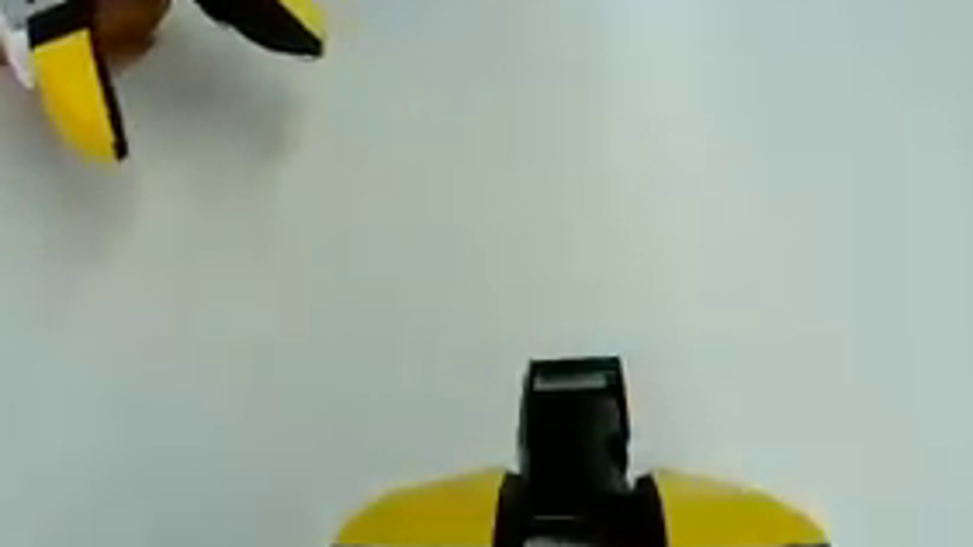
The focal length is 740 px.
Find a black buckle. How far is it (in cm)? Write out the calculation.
Pixel: (576, 413)
Edge pixels: (521, 439), (628, 439)
Span in pixels = 628 - 521 = 107 px
Actual span ≈ 2.0 cm
Depth = focal length * actual span / span in pixels = 740 * 2.0 / 107 = 13.8 cm
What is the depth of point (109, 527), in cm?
11.9
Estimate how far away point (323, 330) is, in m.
0.173
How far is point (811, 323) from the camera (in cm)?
17.9
